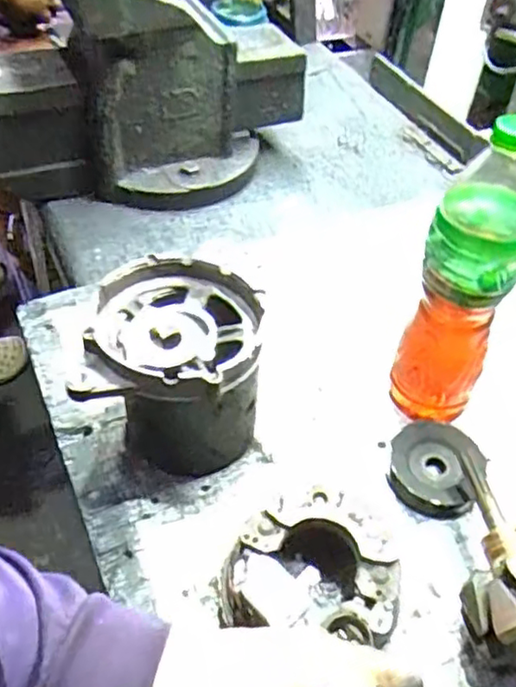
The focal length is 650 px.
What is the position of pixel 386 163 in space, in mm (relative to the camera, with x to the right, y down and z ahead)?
(193, -269, 966)

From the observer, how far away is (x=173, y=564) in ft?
1.621

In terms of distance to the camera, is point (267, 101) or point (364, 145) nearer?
point (267, 101)

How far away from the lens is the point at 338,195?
0.893 metres

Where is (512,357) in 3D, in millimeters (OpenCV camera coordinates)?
(246, 13, 624)

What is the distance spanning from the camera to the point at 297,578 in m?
0.412

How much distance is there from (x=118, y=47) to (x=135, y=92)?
0.048 meters

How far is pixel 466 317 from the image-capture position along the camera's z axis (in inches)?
20.05

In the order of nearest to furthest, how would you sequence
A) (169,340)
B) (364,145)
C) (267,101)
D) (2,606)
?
1. (2,606)
2. (169,340)
3. (267,101)
4. (364,145)

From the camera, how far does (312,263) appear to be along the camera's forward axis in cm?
80.1

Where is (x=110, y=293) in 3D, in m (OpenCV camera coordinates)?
(-0.116, -0.040, 0.514)

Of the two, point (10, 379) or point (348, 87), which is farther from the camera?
point (10, 379)

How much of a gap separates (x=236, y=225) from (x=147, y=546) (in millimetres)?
448

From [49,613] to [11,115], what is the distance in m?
0.643

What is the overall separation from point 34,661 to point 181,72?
656 millimetres

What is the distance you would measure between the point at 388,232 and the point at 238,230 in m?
0.198

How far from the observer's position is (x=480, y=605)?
419 mm

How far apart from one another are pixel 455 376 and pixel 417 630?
0.668 ft

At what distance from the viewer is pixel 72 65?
77.9cm

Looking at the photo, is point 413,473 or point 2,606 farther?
point 413,473

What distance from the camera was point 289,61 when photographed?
863mm

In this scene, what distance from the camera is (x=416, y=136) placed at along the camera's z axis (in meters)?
0.997

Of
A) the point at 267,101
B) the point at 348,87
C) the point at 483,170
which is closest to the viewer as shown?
the point at 483,170
